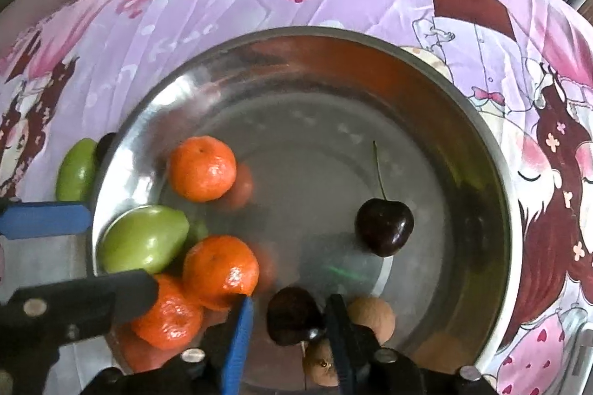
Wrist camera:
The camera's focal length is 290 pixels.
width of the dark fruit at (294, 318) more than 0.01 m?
Yes.
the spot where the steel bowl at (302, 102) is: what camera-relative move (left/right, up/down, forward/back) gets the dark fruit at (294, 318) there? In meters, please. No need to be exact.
0.01 m to the right, 0.11 m up, 0.04 m forward.
